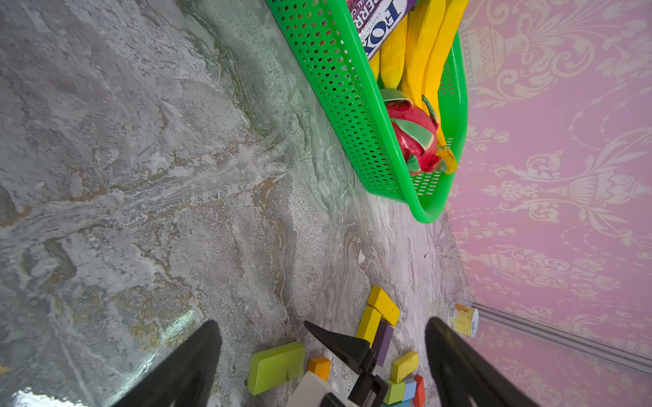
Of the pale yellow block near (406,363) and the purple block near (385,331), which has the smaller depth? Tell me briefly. Should be the purple block.
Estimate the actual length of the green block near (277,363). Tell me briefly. 6.3 centimeters or so.
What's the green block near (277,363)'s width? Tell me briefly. Just about 3.8 centimeters.
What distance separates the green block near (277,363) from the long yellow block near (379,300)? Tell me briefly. ~19.3 centimeters
